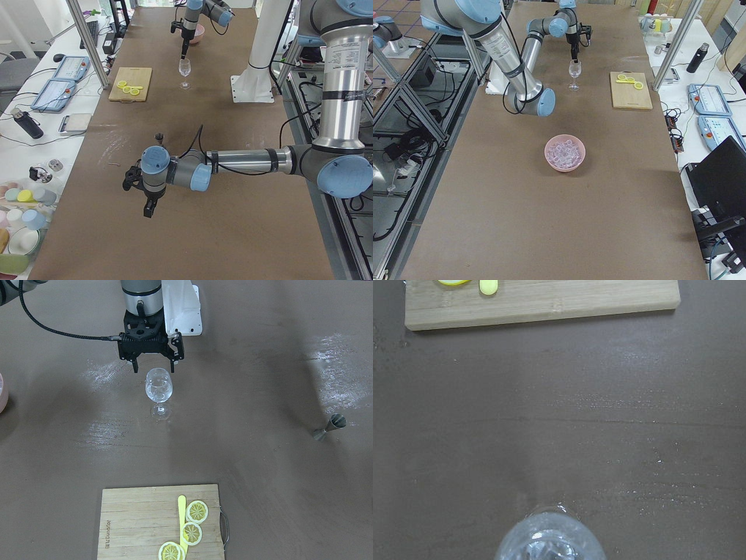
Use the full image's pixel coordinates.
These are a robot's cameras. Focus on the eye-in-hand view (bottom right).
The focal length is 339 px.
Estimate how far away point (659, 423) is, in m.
0.382
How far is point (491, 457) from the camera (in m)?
0.389
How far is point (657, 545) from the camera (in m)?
0.356
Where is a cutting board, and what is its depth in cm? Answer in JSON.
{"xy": [588, 281], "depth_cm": 40.7}
